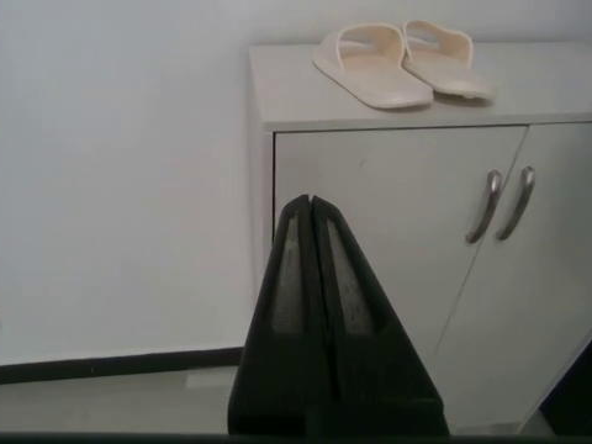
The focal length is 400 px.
What's the camera depth reading for the spot at 38,200, in mm? A rough figure will do. Reply in plain English.

Somewhere near 733 millimetres.

How far is the spot at 222,49 from where the picture was taken, in mm? A rough figure will do. Reply in plain English.

Estimated at 650 millimetres.

Estimate the distance between the camera and the paired metal handles seen at 492,199. Report lengths in mm. A rough figure will do. Reply in plain English.

482 millimetres, roughly.

